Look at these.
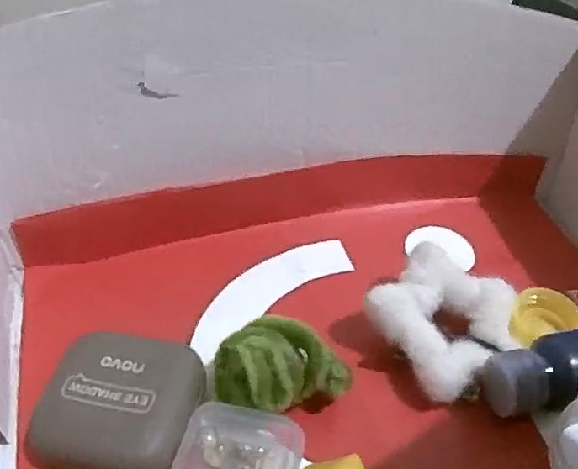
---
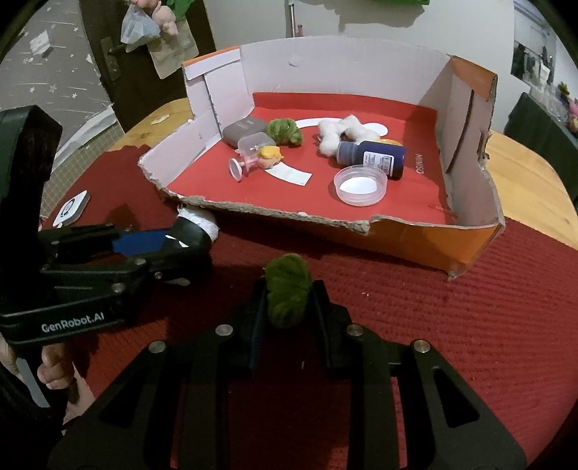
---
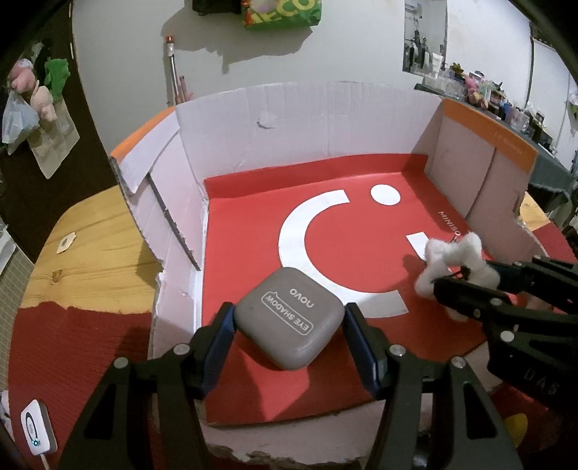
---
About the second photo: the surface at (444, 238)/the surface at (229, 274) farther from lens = The surface at (229, 274).
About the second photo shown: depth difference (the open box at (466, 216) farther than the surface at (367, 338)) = 5.5 centimetres.
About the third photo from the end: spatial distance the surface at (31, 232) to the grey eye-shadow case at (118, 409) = 10.0 centimetres.
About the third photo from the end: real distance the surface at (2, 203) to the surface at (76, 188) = 3.0 centimetres.
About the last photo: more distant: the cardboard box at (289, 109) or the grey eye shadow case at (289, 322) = The cardboard box.
